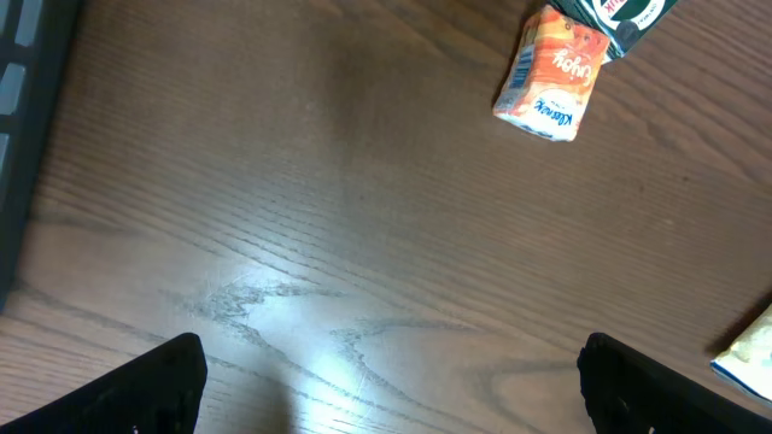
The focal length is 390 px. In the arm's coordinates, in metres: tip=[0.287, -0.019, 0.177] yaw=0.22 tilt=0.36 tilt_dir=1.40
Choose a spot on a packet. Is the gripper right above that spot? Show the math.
Packet: at (623, 18)
Where the gripper would land: (348, 234)
Error right in the image ≈ 0.177 m
Error up in the image ≈ 0.147 m
Image right, in the arm's axes = (cos(yaw), sin(yaw)) = (cos(0.22), sin(0.22)) = (0.976, 0.218)
Image up, in the arm's axes = (-sin(yaw), cos(yaw)) = (-0.218, 0.976)
Move = error right × image right + error up × image up = 0.177 × (0.976, 0.218) + 0.147 × (-0.218, 0.976) = (0.141, 0.182) m
Target = tip + move = (0.287, -0.019) + (0.141, 0.182) = (0.428, 0.163) m
Distance to move = √(0.141² + 0.182²) = 0.230 m
Lined up (within 0.02 m)? 0.230 ≥ 0.02, so no
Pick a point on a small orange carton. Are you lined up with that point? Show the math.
Small orange carton: at (559, 59)
Where the gripper would land: (348, 234)
Error right in the image ≈ 0.132 m
Error up in the image ≈ 0.117 m
Image right, in the arm's axes = (cos(yaw), sin(yaw)) = (cos(0.22), sin(0.22)) = (0.976, 0.218)
Image up, in the arm's axes = (-sin(yaw), cos(yaw)) = (-0.218, 0.976)
Move = error right × image right + error up × image up = 0.132 × (0.976, 0.218) + 0.117 × (-0.218, 0.976) = (0.103, 0.143) m
Target = tip + move = (0.287, -0.019) + (0.103, 0.143) = (0.390, 0.124) m
Distance to move = √(0.103² + 0.143²) = 0.176 m
Lined up (within 0.02 m)? 0.176 ≥ 0.02, so no
